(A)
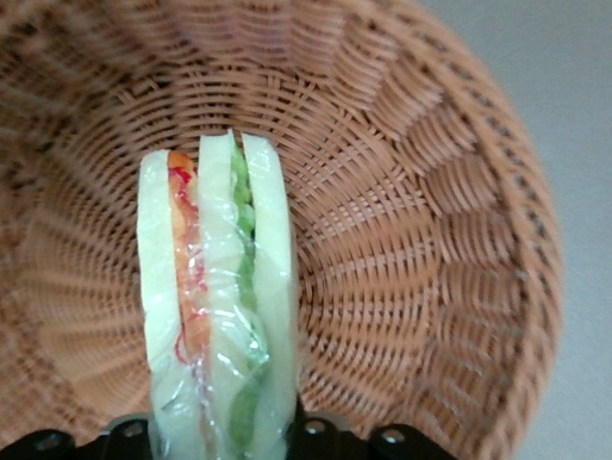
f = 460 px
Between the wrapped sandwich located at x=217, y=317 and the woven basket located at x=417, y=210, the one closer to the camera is the wrapped sandwich.
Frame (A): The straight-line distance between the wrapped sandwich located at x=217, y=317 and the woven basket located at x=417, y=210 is 122 mm.
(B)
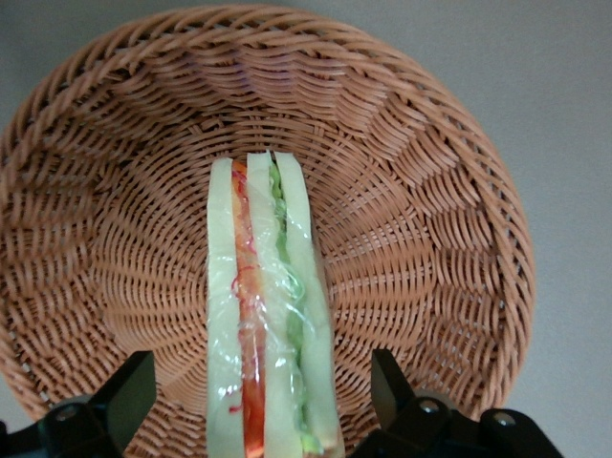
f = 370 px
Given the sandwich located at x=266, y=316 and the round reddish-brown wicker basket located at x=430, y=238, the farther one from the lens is the round reddish-brown wicker basket.
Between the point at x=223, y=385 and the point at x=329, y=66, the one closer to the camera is the point at x=223, y=385.
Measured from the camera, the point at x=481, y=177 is 166 mm away.
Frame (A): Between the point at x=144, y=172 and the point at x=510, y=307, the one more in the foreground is the point at x=144, y=172.
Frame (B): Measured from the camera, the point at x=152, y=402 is 146 mm away.
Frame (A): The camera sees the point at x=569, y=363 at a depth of 239 mm.
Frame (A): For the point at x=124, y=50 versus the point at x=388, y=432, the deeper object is the point at x=124, y=50.
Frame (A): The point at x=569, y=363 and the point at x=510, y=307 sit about 81 mm from each other.
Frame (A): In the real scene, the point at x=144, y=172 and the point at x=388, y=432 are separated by 104 mm, point to point.
